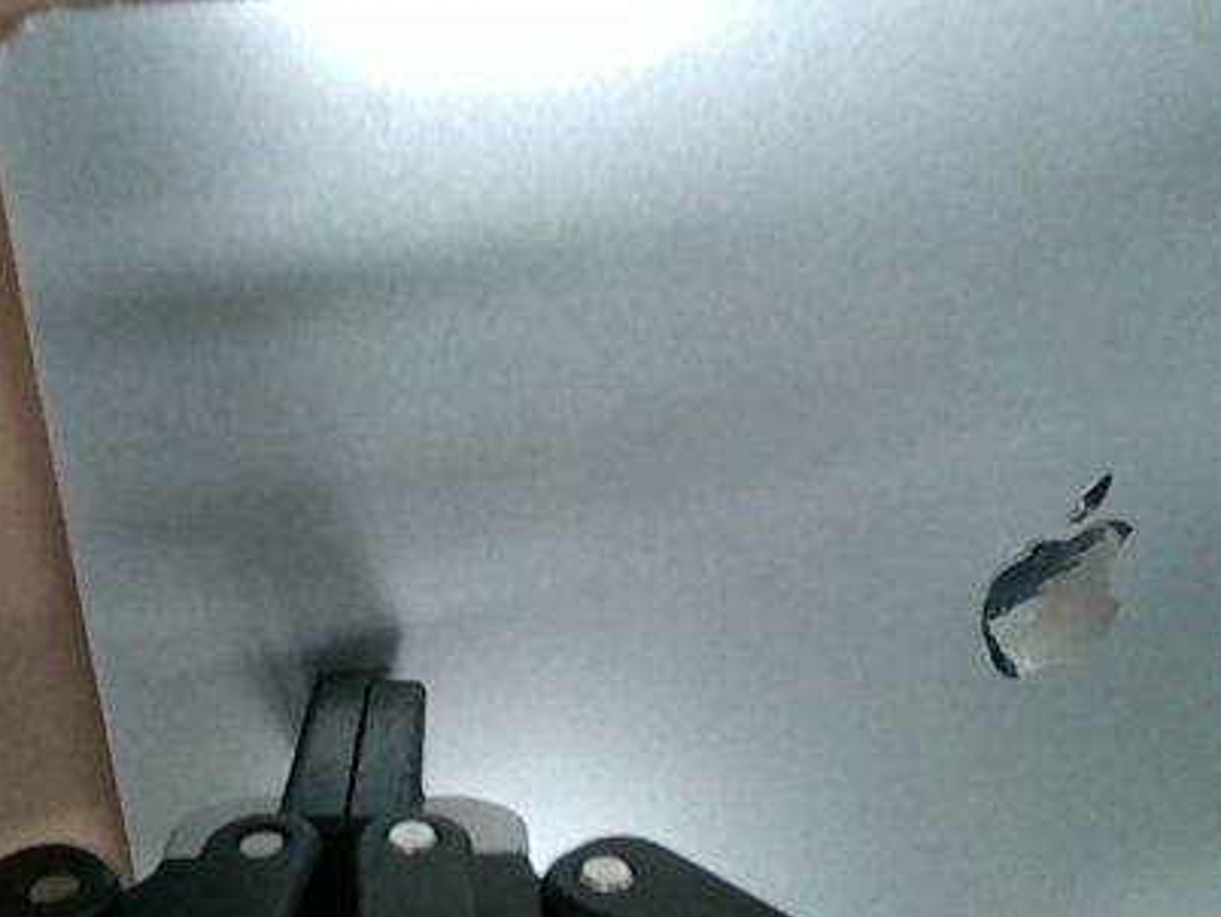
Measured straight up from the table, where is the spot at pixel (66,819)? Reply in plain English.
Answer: Relative to the table, the height of the spot at pixel (66,819) is 0 inches.
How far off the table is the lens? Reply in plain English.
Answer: The camera is 5 inches above the table.
